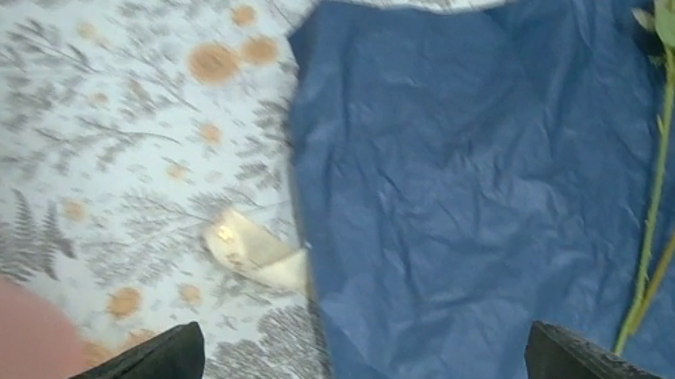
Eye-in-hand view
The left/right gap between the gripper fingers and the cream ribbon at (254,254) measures 3.2 in to the left.
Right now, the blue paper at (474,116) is 14.8 in from the gripper tips.
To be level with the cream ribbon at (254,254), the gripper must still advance 7.8 in.
